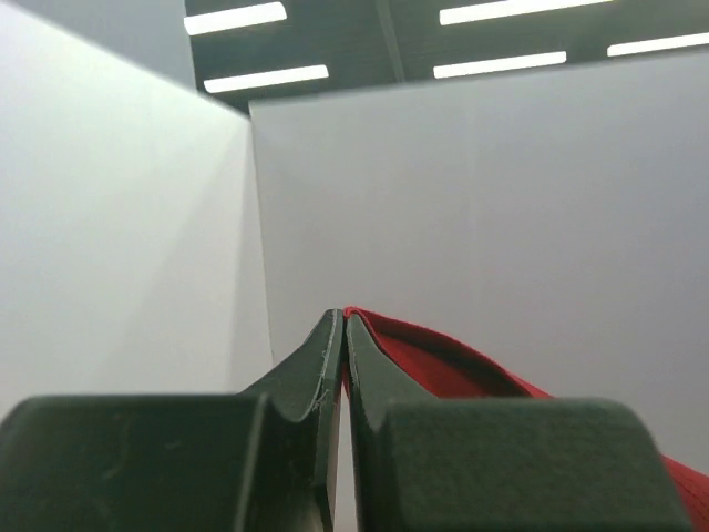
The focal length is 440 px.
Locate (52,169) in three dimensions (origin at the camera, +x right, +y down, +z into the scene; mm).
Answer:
(-294, -101, 430)

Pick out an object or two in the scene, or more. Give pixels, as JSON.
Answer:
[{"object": "red cloth", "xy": [443, 366]}]

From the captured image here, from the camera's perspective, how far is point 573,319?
73.1 cm

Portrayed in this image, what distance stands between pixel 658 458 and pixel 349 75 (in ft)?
9.905

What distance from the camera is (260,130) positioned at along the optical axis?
806mm

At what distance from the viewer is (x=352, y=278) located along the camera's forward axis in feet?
2.626

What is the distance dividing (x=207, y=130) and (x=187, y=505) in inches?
28.98

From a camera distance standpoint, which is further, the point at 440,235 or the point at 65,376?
the point at 440,235

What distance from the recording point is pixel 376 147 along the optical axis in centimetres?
76.8

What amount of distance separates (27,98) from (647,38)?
314.6 cm

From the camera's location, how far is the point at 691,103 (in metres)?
0.670

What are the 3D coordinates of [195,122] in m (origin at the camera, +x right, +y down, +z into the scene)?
(-0.230, -0.225, 0.661)

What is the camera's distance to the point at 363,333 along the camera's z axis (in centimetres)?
12.1

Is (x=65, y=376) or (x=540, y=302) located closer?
(x=65, y=376)

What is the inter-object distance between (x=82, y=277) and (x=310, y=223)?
421mm

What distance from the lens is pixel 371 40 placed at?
271.2 cm

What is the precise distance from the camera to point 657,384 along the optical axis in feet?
2.336

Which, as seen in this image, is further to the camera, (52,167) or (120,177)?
(120,177)
